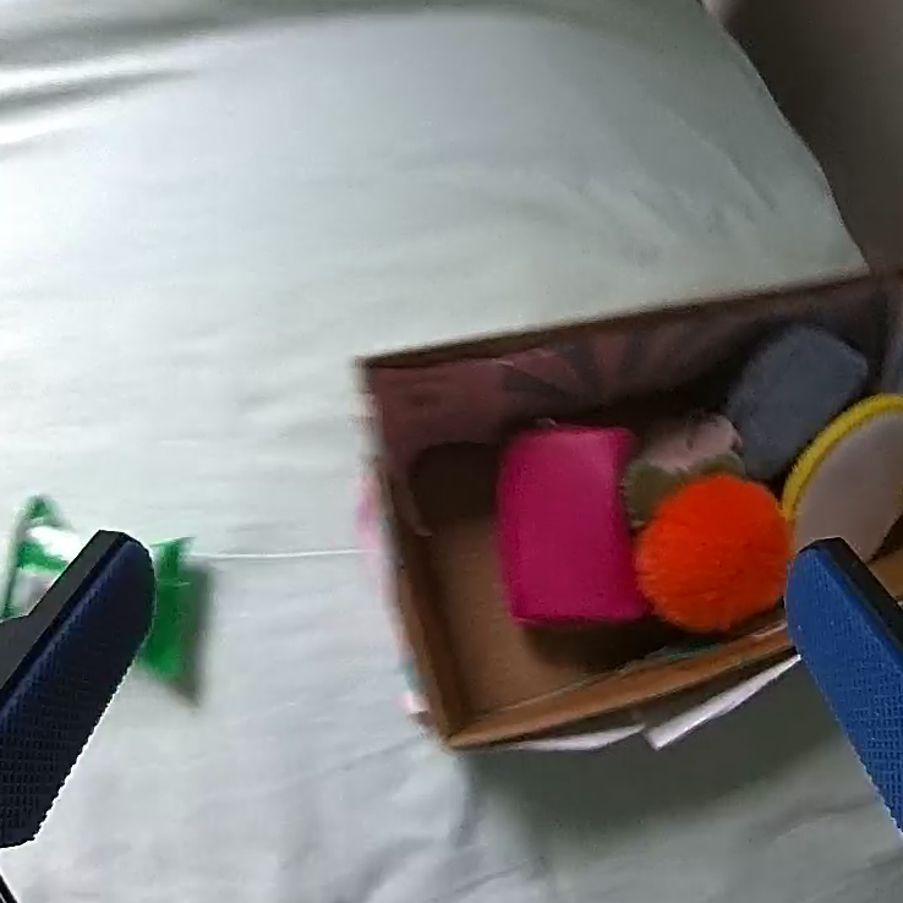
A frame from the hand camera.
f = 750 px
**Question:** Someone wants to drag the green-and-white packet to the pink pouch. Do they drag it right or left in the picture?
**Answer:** right

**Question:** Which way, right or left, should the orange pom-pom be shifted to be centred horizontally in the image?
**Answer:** left

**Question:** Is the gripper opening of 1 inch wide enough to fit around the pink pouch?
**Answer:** No

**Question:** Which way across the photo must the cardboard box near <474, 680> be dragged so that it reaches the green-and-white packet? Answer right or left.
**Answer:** left

